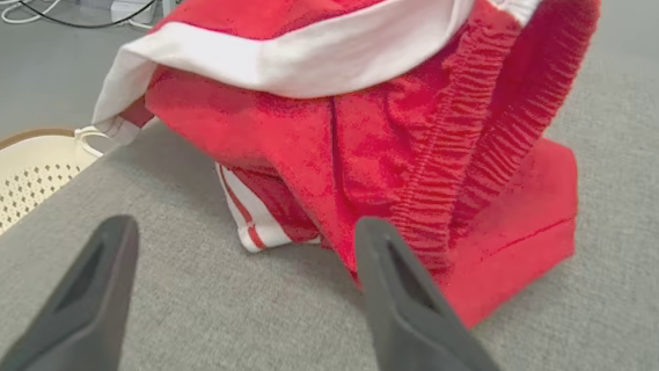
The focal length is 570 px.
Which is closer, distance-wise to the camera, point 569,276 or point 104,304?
point 104,304

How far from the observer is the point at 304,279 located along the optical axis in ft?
0.75

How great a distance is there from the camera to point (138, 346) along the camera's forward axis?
7.96 inches

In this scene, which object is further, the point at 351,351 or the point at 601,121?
the point at 601,121

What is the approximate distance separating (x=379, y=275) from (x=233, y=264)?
151mm

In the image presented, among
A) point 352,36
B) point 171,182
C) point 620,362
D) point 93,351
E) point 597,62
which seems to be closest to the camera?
point 93,351

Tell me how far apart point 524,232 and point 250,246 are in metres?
0.11

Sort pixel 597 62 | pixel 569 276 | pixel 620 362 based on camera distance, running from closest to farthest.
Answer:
pixel 620 362 → pixel 569 276 → pixel 597 62

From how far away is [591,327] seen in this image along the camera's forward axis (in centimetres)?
22.4

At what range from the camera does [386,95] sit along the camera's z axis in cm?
19.2

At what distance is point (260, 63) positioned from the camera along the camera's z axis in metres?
0.20

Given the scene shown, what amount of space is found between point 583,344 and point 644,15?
22.75 inches

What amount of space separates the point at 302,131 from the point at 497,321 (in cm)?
10.5

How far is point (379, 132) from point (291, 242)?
7.0 centimetres

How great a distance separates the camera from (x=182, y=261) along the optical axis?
0.764 feet

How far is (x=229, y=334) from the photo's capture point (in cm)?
20.7

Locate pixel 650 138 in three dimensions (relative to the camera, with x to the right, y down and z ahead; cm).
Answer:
(17.9, -2.6, 33.7)

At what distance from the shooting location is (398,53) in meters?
0.19

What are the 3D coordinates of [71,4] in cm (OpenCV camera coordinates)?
(-61.1, -43.1, 127.3)

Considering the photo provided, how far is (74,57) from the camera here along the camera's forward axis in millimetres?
1070

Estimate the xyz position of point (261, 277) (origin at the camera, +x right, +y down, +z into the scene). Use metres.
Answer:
(-0.028, 0.038, 0.228)

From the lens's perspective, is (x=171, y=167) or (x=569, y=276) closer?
(x=569, y=276)

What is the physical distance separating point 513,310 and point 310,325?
79 mm
